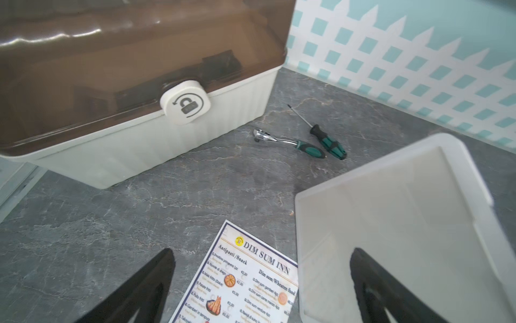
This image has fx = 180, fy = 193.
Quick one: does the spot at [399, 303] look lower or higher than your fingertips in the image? Lower.
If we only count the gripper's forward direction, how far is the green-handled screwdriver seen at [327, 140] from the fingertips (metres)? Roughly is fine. 0.28 metres.
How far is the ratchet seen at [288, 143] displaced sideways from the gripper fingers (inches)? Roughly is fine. Right by 2 inches.
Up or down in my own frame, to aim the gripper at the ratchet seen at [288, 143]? Down.
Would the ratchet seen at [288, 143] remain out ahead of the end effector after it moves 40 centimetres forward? No.
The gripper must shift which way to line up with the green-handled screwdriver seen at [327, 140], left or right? Right.
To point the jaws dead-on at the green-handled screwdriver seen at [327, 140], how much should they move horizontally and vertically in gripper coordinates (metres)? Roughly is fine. Right by 0.14 metres, then down by 0.05 metres.
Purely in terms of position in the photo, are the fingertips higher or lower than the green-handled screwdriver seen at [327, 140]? Lower.
